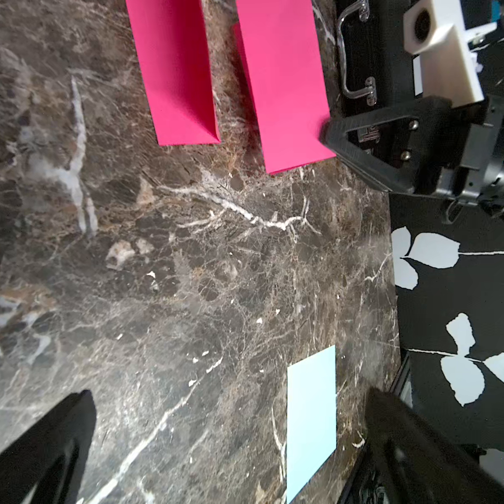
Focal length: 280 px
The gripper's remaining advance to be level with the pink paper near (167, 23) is fifteen centimetres.
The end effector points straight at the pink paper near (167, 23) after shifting four centimetres to the left and twelve centimetres up.
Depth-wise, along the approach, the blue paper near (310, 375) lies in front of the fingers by fifteen centimetres.
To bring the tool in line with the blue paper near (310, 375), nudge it right.
